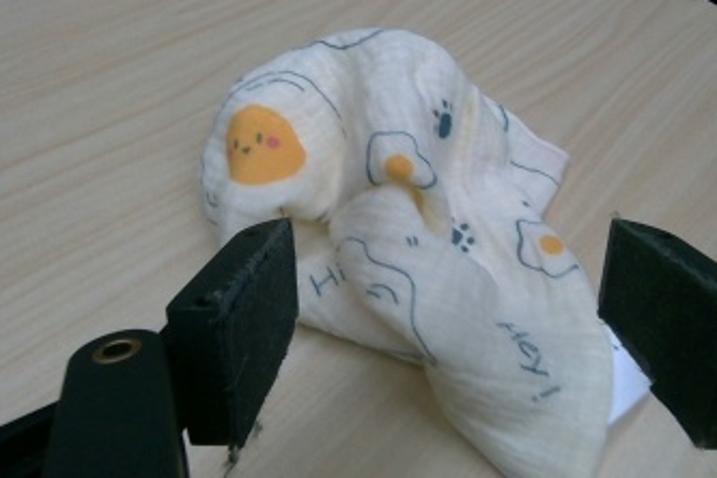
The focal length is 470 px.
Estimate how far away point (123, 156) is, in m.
0.20
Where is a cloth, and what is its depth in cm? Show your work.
Location: (362, 145)
Edge pixels: (246, 77), (610, 388)
Apparent span = √((610 − 246)² + (388 − 77)²) = 479 px
Real span ≈ 16.9 cm
Depth = focal length × real span ÷ apparent span = 470 × 16.9 ÷ 479 = 16.6 cm
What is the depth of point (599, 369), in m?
0.15
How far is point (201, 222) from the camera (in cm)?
19.1
